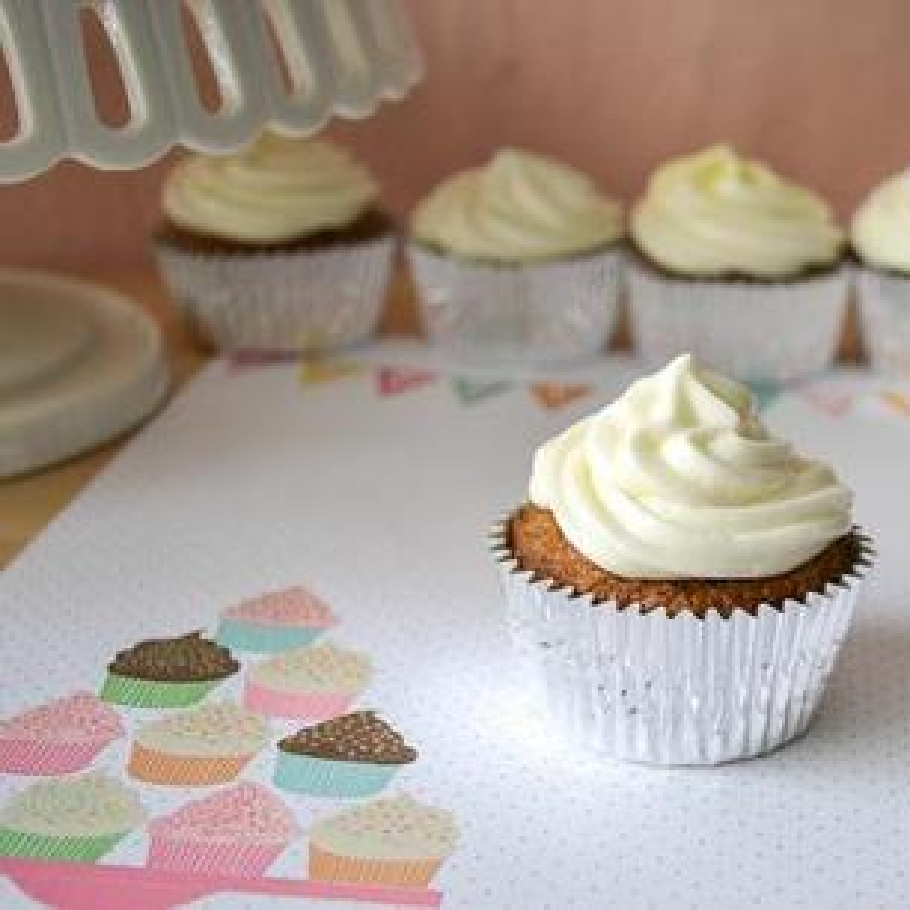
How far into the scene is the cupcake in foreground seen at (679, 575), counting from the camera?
roughly 47.9 centimeters
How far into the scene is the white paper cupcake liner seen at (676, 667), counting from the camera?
roughly 48.2 centimeters
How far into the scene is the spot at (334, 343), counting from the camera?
roughly 68.7 centimeters
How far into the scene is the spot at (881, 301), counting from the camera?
roughly 66.7 centimeters
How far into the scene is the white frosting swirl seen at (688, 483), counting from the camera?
roughly 48.5 centimeters
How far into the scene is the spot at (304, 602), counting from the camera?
roughly 54.5 centimeters
